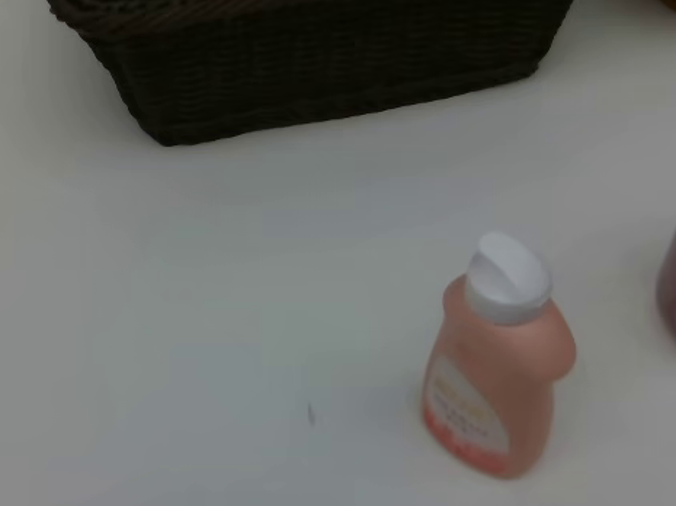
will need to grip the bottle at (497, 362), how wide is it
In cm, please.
4.8cm

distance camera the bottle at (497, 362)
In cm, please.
31.1cm

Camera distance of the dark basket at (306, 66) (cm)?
46.0cm

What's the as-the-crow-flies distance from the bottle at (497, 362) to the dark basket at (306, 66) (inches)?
8.7in

